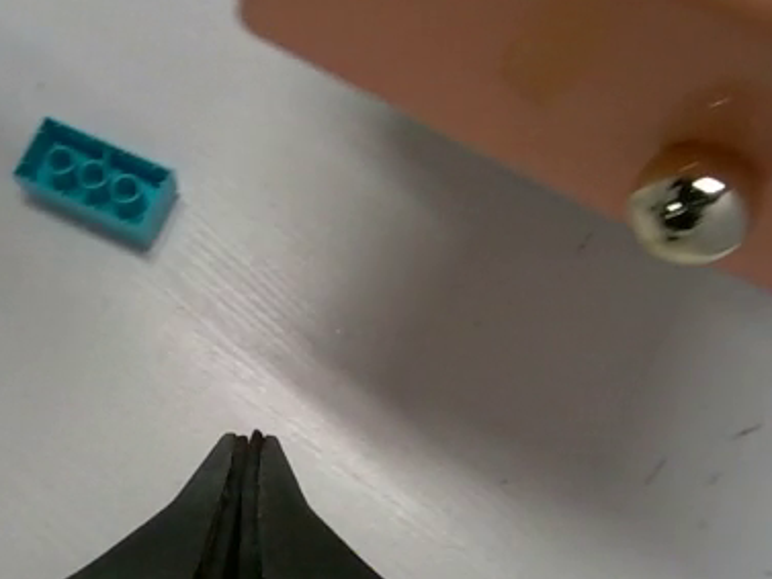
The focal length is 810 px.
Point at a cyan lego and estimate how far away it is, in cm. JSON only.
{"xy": [70, 170], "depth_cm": 34.9}
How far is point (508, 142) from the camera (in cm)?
17.9
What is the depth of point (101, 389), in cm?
34.8
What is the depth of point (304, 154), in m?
0.370
